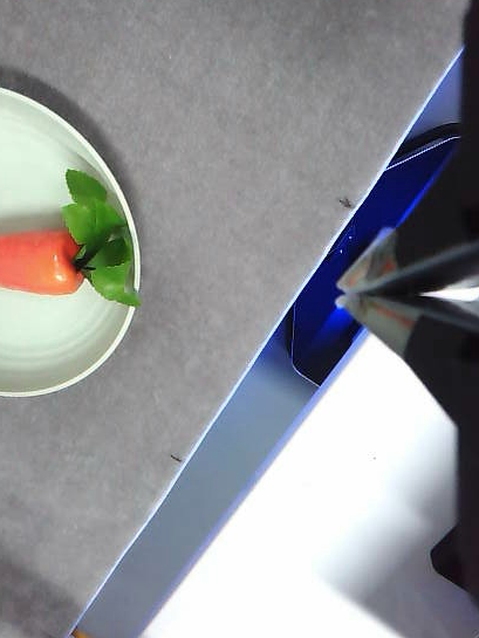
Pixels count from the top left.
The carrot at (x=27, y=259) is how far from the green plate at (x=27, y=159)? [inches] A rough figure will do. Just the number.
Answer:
3
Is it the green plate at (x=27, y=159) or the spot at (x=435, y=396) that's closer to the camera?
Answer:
spot at (x=435, y=396)
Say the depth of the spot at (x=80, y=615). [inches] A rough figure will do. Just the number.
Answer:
18
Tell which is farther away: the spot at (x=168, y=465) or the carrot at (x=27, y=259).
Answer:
spot at (x=168, y=465)
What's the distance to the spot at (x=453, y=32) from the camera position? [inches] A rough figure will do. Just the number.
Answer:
11
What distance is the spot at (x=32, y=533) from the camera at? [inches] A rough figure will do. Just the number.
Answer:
17
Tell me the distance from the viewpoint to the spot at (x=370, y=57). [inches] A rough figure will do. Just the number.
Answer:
11
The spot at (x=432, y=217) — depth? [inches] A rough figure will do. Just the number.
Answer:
3
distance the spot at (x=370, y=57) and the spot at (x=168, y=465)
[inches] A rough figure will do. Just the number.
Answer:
12
